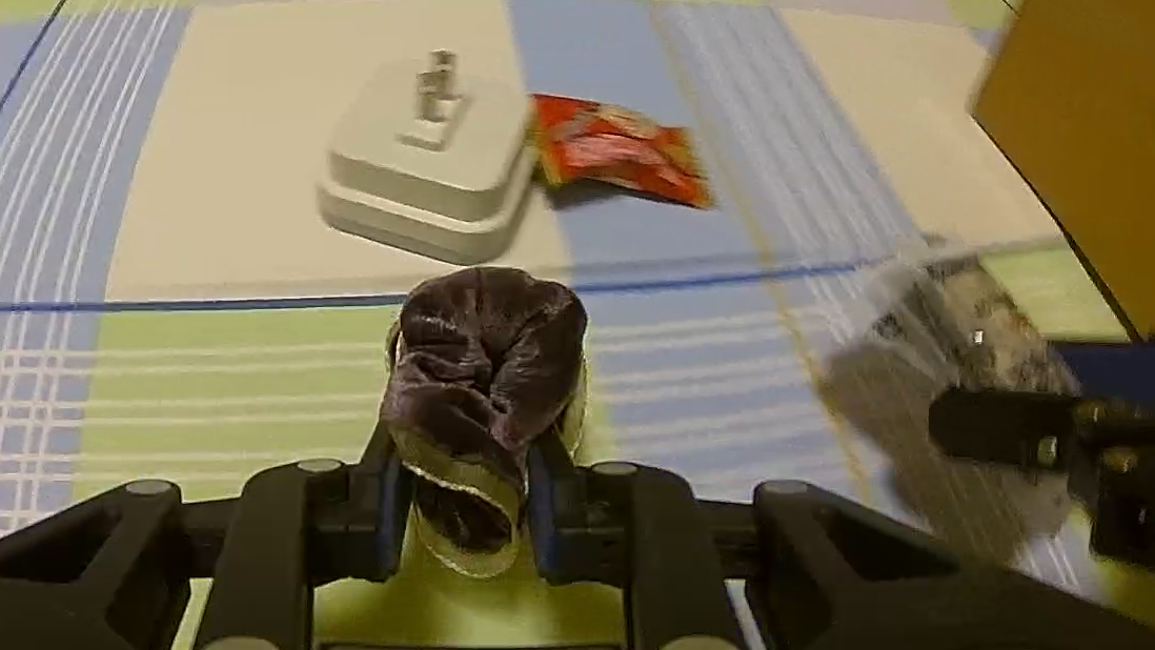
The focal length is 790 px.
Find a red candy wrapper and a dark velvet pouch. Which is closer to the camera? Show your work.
Red candy wrapper: at (582, 137), depth ≈ 26.0 cm
Dark velvet pouch: at (488, 346), depth ≈ 14.6 cm
Compare the depths: 14.6 < 26.0
Answer: dark velvet pouch
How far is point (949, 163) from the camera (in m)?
0.305
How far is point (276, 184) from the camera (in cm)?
26.3
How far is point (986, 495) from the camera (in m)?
0.195
